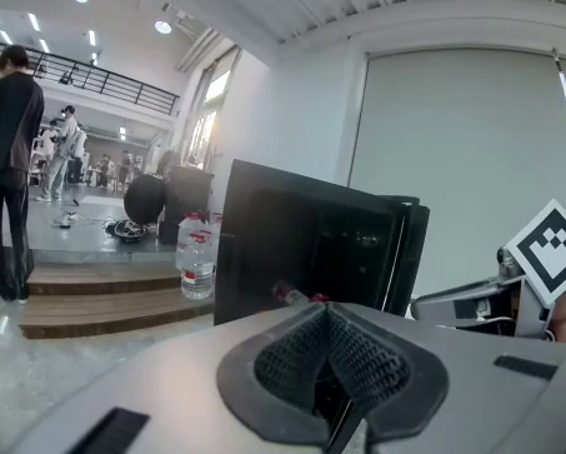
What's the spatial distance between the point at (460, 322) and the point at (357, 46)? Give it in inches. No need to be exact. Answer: It's about 90in.
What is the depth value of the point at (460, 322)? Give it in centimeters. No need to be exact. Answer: It's roughly 12cm from the lens.
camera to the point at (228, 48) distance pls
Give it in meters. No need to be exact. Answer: Roughly 3.90m.
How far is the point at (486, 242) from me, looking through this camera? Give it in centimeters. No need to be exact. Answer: 83cm.
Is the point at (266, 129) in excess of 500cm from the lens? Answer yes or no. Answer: no
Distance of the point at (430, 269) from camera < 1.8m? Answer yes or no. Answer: yes
